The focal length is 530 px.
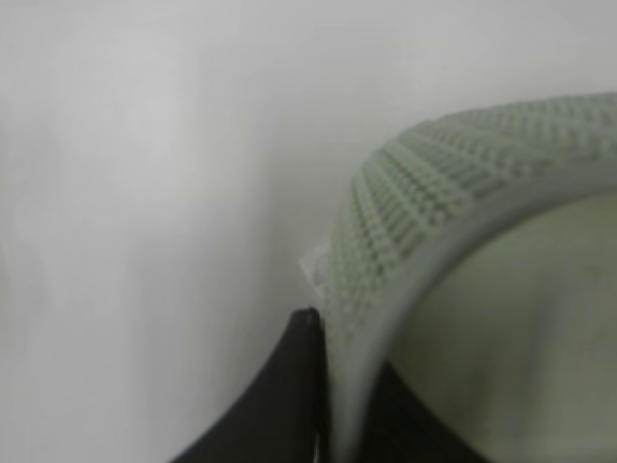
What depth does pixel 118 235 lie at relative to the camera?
0.211 m

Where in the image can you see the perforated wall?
(443,175)

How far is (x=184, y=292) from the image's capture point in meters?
0.219

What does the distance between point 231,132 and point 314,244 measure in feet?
0.187

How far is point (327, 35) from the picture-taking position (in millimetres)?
206

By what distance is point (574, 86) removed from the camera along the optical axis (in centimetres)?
21.9

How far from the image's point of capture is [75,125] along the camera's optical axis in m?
0.201

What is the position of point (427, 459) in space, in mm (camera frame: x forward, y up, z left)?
(67, -28, -15)

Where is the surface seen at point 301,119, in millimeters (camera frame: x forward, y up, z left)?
(211, 45, 3)

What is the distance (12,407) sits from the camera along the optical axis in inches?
8.65

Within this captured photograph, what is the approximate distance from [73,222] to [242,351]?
8.6 centimetres

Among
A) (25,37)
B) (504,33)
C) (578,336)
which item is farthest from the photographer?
(504,33)

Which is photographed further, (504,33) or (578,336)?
(504,33)

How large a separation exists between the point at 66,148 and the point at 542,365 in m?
0.182

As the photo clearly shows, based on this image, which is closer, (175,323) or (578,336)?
(578,336)

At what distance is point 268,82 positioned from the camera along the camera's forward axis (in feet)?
0.677

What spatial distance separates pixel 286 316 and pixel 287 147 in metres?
0.072

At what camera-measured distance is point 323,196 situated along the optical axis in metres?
0.218
